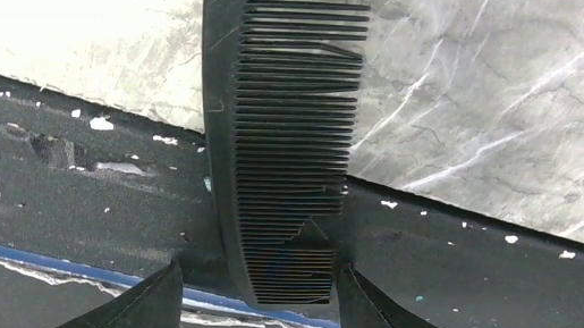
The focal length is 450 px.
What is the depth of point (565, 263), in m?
0.14
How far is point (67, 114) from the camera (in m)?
0.11
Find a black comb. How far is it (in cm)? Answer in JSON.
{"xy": [285, 13], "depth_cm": 9.1}
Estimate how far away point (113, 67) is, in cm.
10.3
